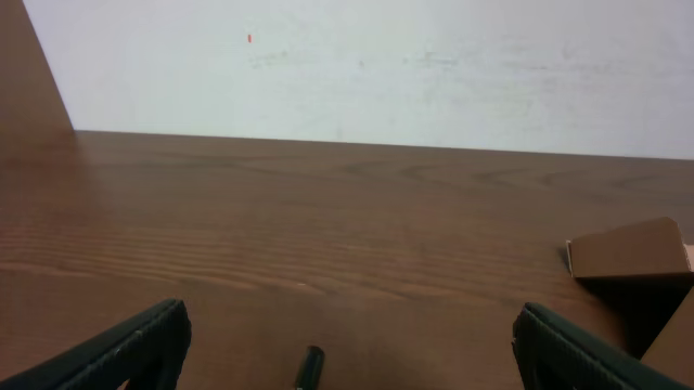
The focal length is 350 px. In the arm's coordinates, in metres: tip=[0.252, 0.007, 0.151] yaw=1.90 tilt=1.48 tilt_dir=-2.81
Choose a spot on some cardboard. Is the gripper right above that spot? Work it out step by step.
Cardboard: pixel (640, 252)
Going straight down, the gripper lands: below the image
Gap right in the image ~ 0.216 m
Gap up in the image ~ 0.135 m
Image right, in the arm's axes = (cos(yaw), sin(yaw)) = (cos(1.90), sin(1.90)) = (-0.323, 0.946)
Image up, in the arm's axes = (-sin(yaw), cos(yaw)) = (-0.946, -0.323)
Move = gap right * image right + gap up * image up = 0.216 * (-0.323, 0.946) + 0.135 * (-0.946, -0.323) = (-0.197, 0.161) m
Target = tip + move = (0.252, 0.007) + (-0.197, 0.161) = (0.055, 0.168) m
Distance to move = sqrt((-0.197)**2 + 0.161**2) = 0.254 m
Lined up (within 0.02 m)? 0.254 >= 0.02, so no
